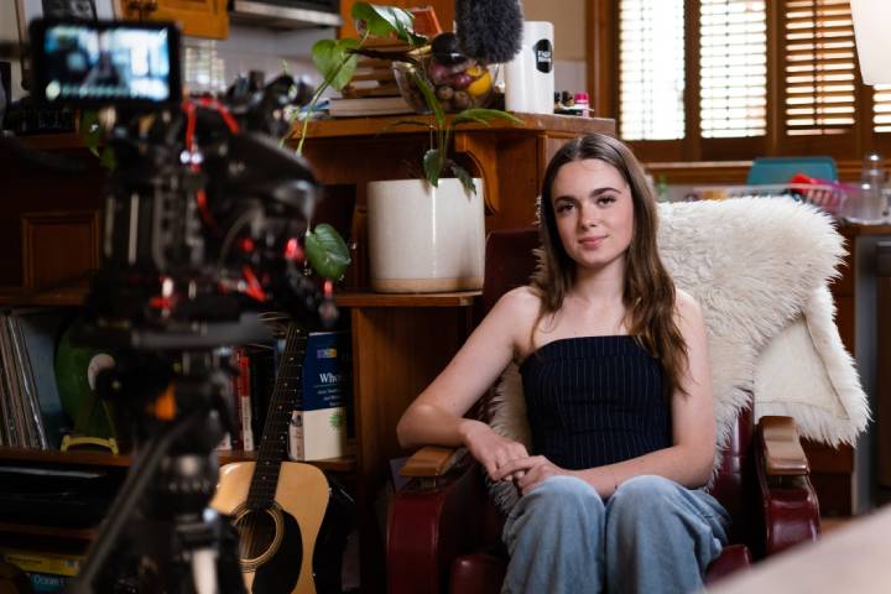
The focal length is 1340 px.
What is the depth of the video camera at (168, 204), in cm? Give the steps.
Edges: (172, 23), (174, 349)
Physical size ≈ 26.4 cm
Size in the image = √((174 − 172)² + (349 − 23)²) = 326 px
Depth = focal length × physical size ÷ size in the image = 1340 × 26.4 ÷ 326 = 108.5 cm
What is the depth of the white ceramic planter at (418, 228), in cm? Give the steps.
Edges: (367, 235), (485, 235)
Physical size ≈ 22.4 cm
Size in the image = 485 − 367 = 118 px
Depth = focal length × physical size ÷ size in the image = 1340 × 22.4 ÷ 118 = 254.4 cm
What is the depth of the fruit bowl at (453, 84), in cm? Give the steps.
Edges: (395, 79), (494, 79)
Physical size ≈ 19.2 cm
Size in the image = 494 − 395 = 99 px
Depth = focal length × physical size ÷ size in the image = 1340 × 19.2 ÷ 99 = 259.9 cm
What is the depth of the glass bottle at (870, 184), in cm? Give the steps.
Edges: (873, 152), (866, 223)
Physical size ≈ 24.8 cm
Size in the image = √((873 − 866)² + (223 − 152)²) = 71 px
Depth = focal length × physical size ÷ size in the image = 1340 × 24.8 ÷ 71 = 468.1 cm
